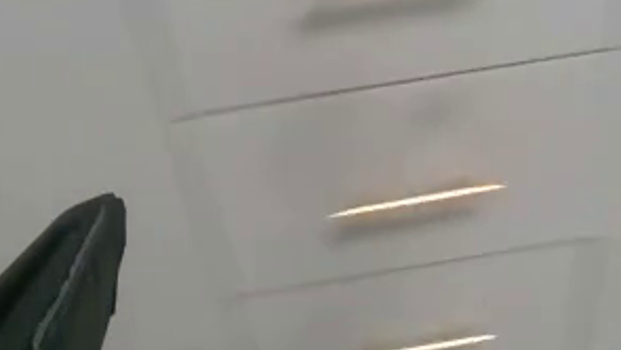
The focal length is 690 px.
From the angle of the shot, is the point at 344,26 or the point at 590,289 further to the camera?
the point at 590,289

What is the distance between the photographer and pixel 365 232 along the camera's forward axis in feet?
2.313

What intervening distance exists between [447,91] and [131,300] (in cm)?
39.4

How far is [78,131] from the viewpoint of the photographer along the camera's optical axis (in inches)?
23.81

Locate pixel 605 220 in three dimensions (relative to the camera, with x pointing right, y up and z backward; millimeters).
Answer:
(319, -49, -730)

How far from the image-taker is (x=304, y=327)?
2.572 feet

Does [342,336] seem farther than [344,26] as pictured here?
Yes

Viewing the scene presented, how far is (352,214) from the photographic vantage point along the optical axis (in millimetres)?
690

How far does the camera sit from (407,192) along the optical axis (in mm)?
679

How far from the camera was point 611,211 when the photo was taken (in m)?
0.725

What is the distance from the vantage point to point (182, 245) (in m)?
0.693

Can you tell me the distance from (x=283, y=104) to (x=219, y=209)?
0.130 m

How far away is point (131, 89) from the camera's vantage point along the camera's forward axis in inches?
23.04

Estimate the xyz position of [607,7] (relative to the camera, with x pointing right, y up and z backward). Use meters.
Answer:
(0.251, 0.141, -0.582)

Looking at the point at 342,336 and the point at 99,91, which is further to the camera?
the point at 342,336

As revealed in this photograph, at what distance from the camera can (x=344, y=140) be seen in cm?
63.5

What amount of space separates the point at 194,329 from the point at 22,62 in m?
0.348

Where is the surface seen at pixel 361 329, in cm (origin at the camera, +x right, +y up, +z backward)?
(6.0, -18.3, -79.7)

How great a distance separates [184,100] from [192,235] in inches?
5.97

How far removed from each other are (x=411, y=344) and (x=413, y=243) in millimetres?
168

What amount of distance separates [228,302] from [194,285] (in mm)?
45
